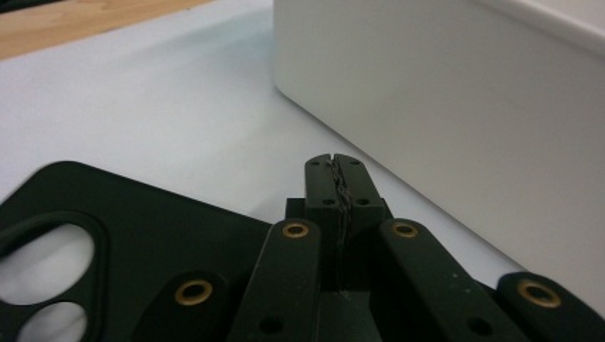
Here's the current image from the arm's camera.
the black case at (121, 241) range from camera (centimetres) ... 11.4
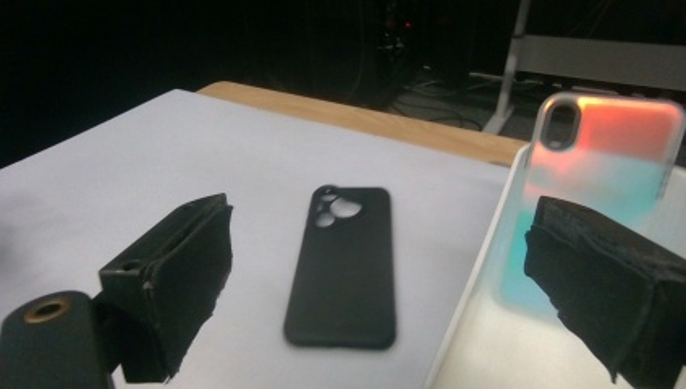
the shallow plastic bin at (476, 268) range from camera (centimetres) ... 16.3
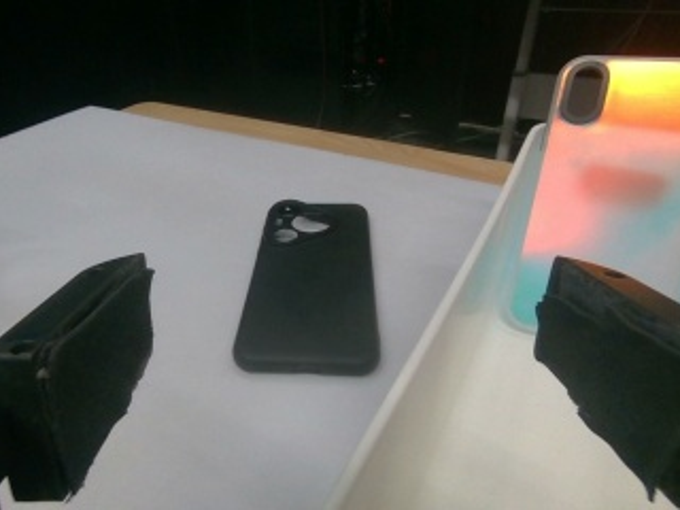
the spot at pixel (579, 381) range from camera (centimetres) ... 9.0
